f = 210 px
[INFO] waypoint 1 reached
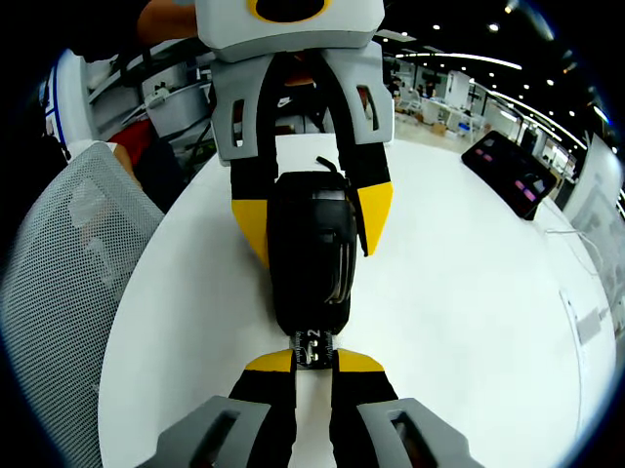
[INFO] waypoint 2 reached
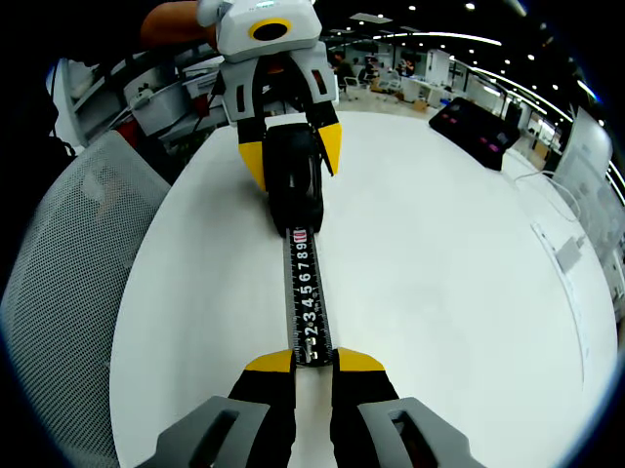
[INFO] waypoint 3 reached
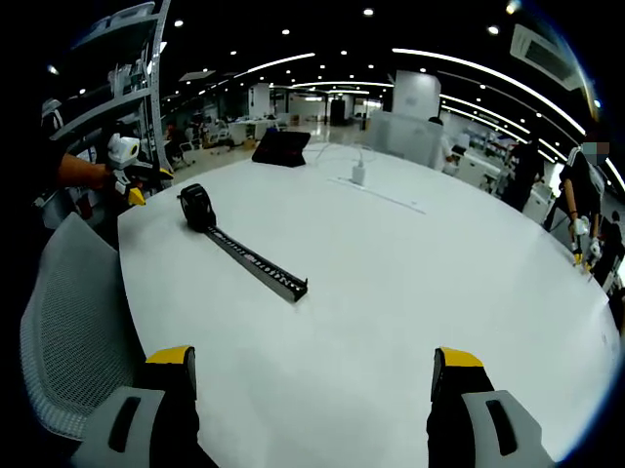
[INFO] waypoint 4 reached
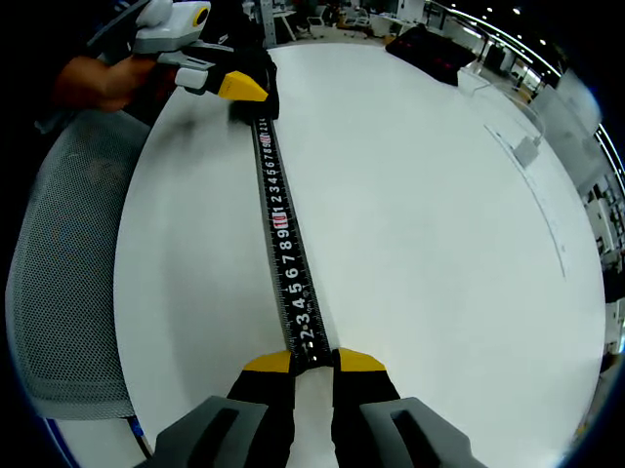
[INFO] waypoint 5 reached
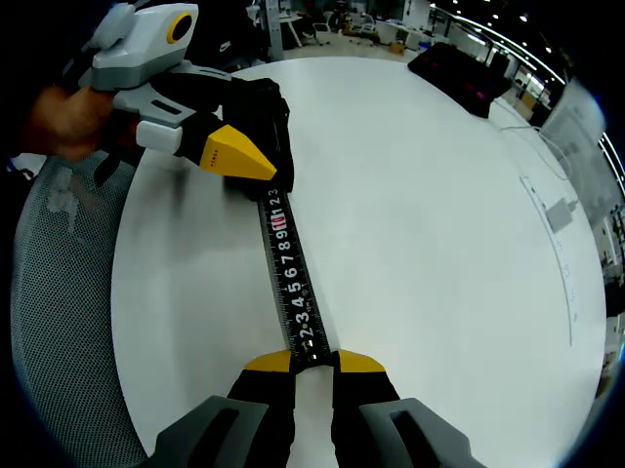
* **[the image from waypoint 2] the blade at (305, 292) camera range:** 14.1 cm
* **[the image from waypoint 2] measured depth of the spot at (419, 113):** 248.8 cm
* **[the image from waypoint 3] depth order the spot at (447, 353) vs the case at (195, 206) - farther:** the case at (195, 206)
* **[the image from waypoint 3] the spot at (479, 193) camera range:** 57.7 cm
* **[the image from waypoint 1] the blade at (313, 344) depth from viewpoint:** 11.9 cm
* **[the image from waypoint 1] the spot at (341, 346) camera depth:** 13.0 cm
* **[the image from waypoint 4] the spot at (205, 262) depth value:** 14.3 cm
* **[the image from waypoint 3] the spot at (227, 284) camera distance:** 25.8 cm
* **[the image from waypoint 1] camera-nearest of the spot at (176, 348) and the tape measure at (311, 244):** the tape measure at (311, 244)
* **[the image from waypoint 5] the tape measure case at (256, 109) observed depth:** 12.6 cm
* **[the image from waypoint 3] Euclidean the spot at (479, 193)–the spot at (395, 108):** 436.1 cm
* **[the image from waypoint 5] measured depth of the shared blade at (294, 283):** 11.8 cm
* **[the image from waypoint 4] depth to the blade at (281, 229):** 13.0 cm
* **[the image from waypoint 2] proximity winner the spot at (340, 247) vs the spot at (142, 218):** the spot at (340, 247)
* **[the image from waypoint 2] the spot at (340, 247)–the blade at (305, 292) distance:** 5.6 cm
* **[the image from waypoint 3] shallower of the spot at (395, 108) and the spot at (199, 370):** the spot at (199, 370)
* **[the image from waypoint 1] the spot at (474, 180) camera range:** 30.4 cm
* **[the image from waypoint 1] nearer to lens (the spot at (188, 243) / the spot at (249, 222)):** the spot at (249, 222)
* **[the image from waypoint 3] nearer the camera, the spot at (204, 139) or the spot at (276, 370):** the spot at (276, 370)
